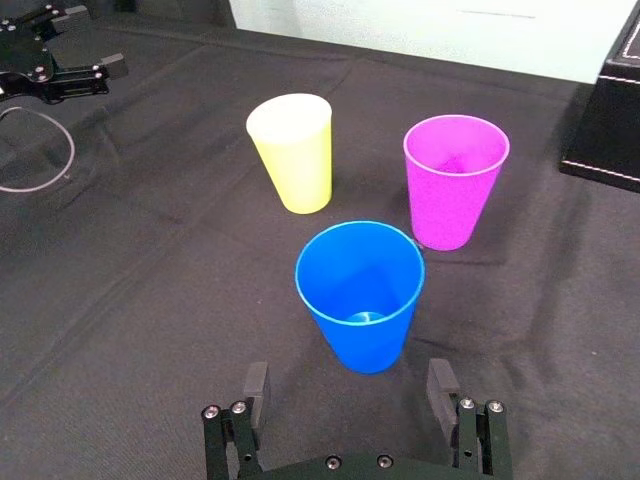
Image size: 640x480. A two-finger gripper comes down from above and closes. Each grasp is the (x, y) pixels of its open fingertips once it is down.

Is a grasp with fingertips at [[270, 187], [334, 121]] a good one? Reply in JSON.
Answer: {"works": true}

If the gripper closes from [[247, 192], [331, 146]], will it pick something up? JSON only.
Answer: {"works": false, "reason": "finger_hits_object"}

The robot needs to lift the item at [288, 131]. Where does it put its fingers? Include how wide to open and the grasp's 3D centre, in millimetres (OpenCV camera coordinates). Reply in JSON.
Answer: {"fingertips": [[244, 160], [348, 137]], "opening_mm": 85, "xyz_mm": [-22, -77, 313]}

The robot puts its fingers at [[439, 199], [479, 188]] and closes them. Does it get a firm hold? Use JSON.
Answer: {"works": false, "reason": "too_narrow"}

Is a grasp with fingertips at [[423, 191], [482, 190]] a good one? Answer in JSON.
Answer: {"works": false, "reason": "too_narrow"}

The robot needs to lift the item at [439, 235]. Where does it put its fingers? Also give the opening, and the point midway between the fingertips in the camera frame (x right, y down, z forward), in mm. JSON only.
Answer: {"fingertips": [[387, 173], [517, 185]], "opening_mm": 86, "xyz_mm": [86, -46, 268]}

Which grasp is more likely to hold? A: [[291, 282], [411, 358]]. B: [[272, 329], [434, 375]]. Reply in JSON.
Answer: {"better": "A", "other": "slips"}

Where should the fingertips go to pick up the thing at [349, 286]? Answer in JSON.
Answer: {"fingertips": [[285, 304], [441, 288]]}

